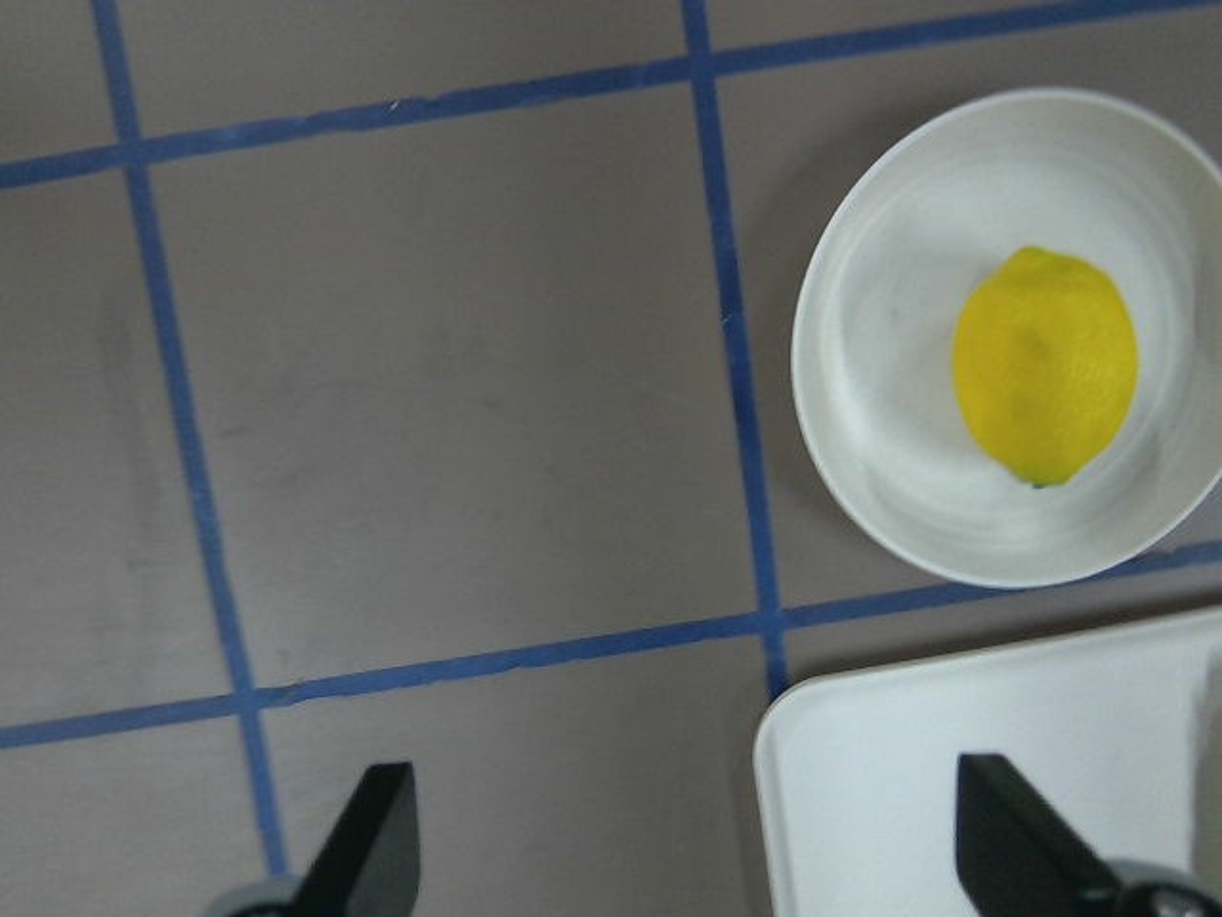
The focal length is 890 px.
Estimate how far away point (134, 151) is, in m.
0.365
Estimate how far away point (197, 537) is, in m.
0.388
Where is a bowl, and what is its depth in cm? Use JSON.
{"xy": [1079, 172], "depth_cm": 37.0}
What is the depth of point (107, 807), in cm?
40.4
